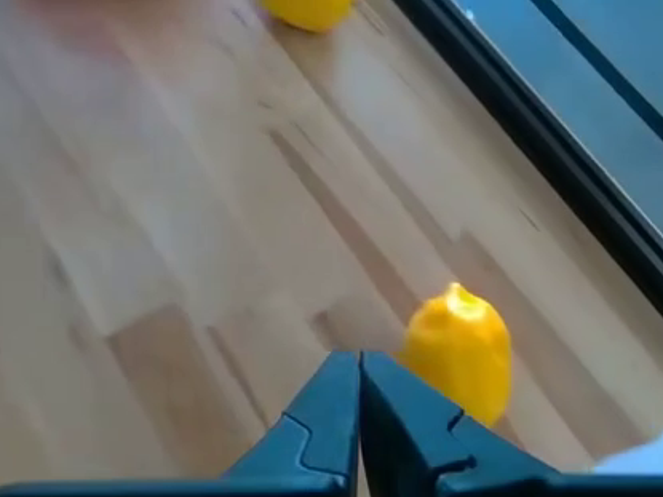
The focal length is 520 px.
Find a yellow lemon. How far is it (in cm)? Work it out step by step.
Pixel: (454, 352)
Endpoints: (417, 312), (510, 383)
Apparent size = √((510 − 417)² + (383 − 312)²) = 117 px
True size ≈ 5.3 cm
Depth = focal length × true size ÷ apparent size = 520 × 5.3 ÷ 117 = 23.6 cm
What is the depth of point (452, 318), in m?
0.237
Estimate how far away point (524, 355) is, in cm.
28.3
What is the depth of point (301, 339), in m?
0.267
